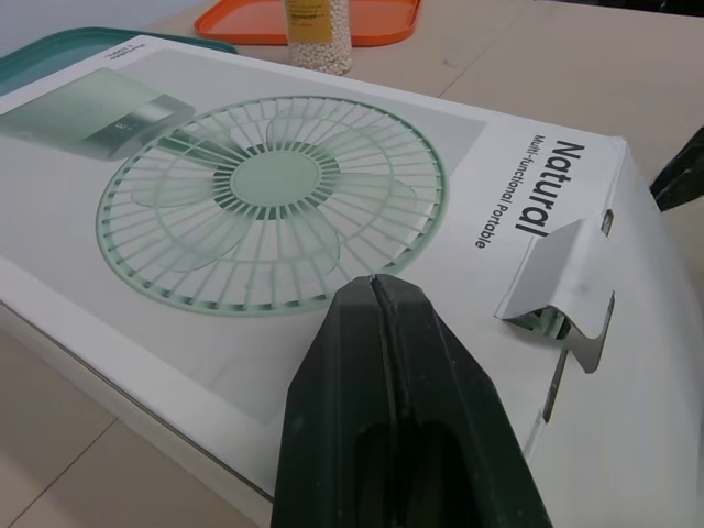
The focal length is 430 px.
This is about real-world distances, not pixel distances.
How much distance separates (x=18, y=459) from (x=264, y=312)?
5.86 inches

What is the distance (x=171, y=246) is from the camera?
127 millimetres

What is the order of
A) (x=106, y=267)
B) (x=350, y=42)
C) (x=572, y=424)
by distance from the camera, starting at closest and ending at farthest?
(x=572, y=424), (x=106, y=267), (x=350, y=42)

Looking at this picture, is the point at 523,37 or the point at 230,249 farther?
the point at 523,37

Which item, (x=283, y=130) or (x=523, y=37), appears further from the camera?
(x=523, y=37)

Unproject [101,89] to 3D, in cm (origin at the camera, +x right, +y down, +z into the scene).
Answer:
(-11.1, -7.8, 19.1)

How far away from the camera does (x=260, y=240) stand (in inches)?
5.01

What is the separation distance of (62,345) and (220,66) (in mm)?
147

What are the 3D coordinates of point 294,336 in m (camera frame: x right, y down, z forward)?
(-0.014, 0.017, 0.105)

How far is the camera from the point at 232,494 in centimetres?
8.8

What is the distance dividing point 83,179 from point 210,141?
45mm

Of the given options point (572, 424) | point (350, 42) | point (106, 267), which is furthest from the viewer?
point (350, 42)

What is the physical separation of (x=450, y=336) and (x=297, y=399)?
0.093ft

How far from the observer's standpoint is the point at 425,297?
88mm

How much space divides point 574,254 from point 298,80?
135mm

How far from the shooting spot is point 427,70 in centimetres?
38.6

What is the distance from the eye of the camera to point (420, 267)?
0.118 m

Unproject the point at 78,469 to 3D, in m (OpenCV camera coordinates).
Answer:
(-0.110, 0.082, 0.173)

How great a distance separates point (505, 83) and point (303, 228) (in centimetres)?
31.4

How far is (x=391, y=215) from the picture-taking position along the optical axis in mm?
132

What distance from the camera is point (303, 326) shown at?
107mm

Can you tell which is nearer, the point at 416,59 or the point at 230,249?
the point at 230,249

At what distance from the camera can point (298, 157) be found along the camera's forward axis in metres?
0.151
